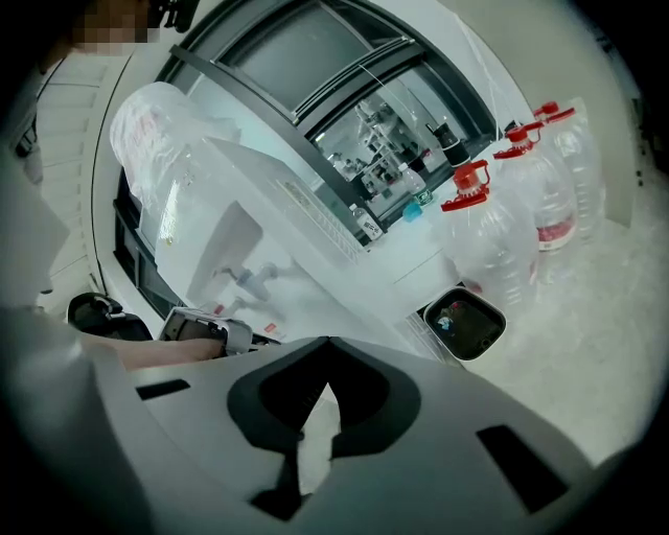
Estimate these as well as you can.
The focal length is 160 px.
camera to the dark waste bin @ [465, 323] distance pls 15.3 inches
Estimate the camera's range to the taps @ [248, 277]. 7.2 inches
distance from the dark waste bin @ [465, 323] to pixel [353, 317]? 16.6 inches
